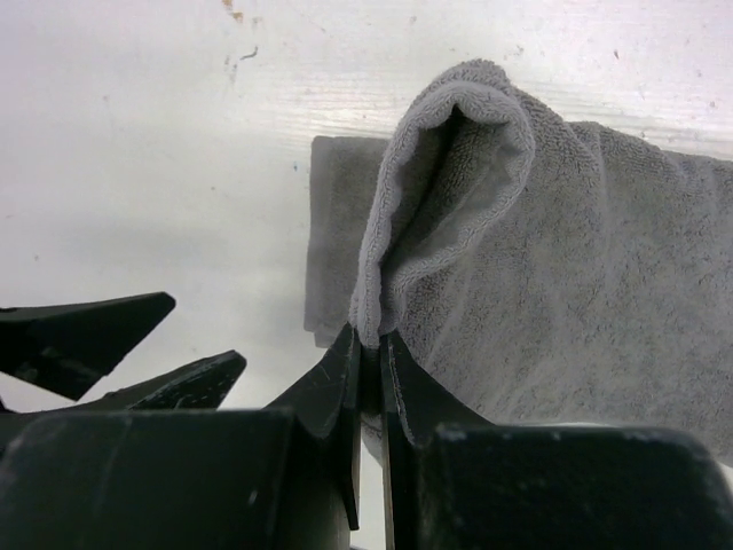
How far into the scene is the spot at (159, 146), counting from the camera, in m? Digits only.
0.379
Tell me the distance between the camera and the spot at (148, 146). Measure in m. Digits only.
0.382
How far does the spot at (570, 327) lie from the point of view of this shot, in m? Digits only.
0.292
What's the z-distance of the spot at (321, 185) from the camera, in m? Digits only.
0.343
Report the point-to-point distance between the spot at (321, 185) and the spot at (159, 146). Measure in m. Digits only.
0.152
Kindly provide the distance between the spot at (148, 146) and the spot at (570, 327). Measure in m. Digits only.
0.364
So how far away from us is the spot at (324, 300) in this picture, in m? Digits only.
0.372
